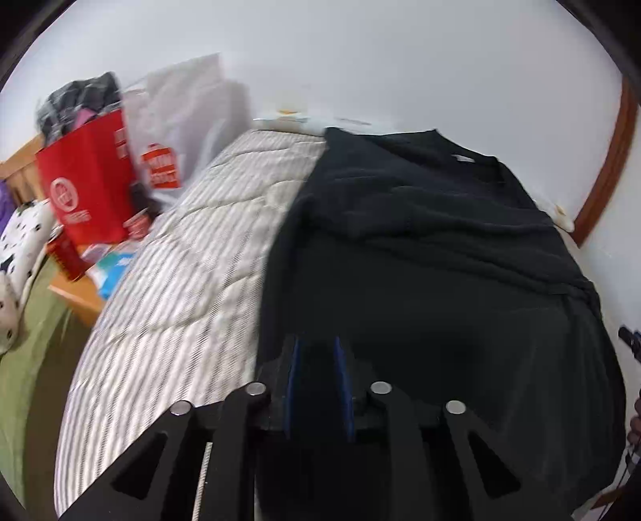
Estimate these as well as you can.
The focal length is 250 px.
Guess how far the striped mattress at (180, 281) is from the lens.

0.175 meters

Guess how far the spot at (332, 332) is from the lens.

0.158 meters

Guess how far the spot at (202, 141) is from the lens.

0.372 meters

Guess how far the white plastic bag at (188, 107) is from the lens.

0.309 meters

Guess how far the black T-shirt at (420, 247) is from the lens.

0.209 meters

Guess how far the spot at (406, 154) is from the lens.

0.358 meters

